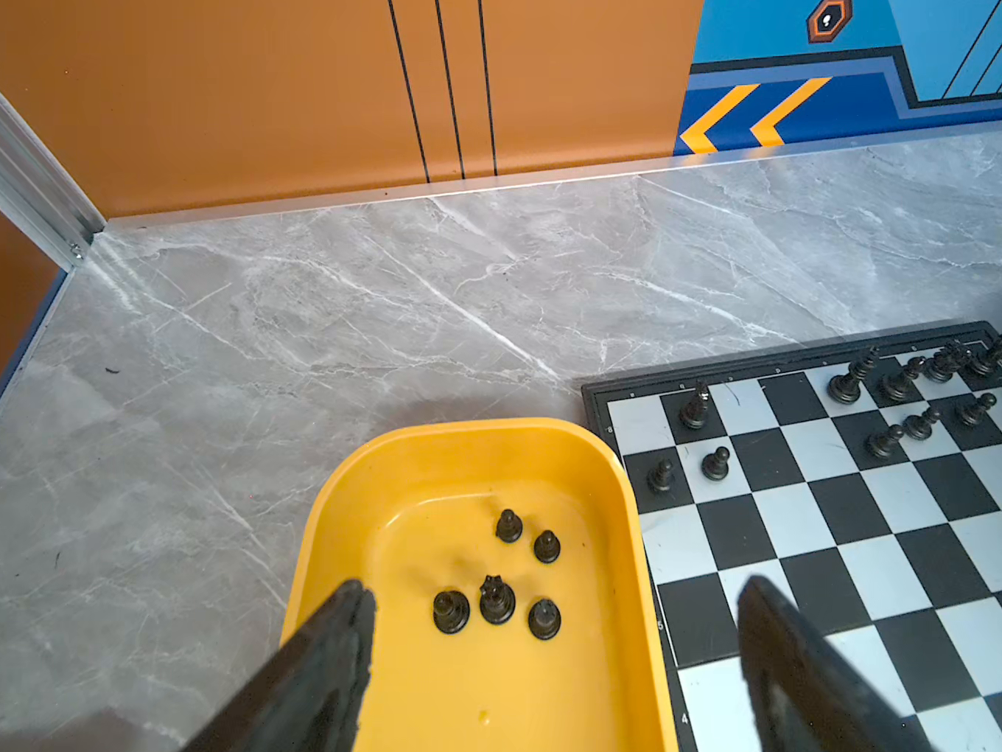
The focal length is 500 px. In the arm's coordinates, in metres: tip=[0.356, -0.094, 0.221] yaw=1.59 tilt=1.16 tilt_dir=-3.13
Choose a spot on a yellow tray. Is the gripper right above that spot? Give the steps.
Yellow tray: pixel (486, 698)
Going straight down, the gripper lands at: (542, 710)
Gap right in the picture ≈ -0.029 m
Gap up in the picture ≈ 0.006 m
Picture right, in the arm's axes = (cos(yaw), sin(yaw)) = (cos(1.59), sin(1.59)) = (-0.019, 1.000)
Picture up, in the arm's axes = (-sin(yaw), cos(yaw)) = (-1.000, -0.019)
Move = gap right × picture right + gap up × picture up = -0.029 × (-0.019, 1.000) + 0.006 × (-1.000, -0.019) = (-0.005, -0.029) m
Goal = tip + move = (0.356, -0.094) + (-0.005, -0.029) = (0.351, -0.123) m
Distance to move = √((-0.005)² + (-0.029)²) = 0.029 m
Lined up (within 0.02 m)? 0.029 ≥ 0.02, so no
